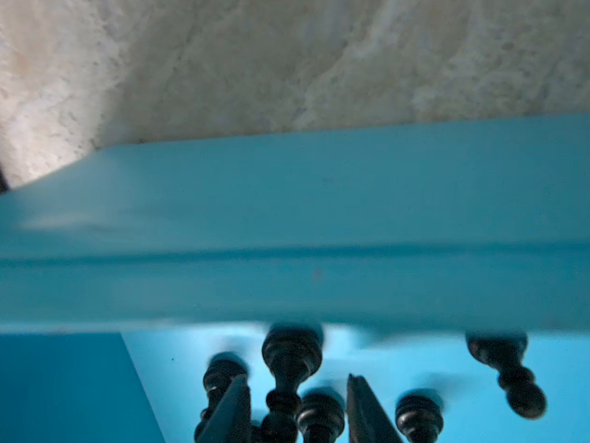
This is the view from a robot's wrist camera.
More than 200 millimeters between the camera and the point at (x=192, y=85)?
No
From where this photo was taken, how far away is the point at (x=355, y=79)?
From where the picture was taken, the point at (x=355, y=79) is about 74 millimeters away.
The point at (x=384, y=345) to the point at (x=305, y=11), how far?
From the point at (x=384, y=345) to the point at (x=305, y=11) it is 91 millimeters.
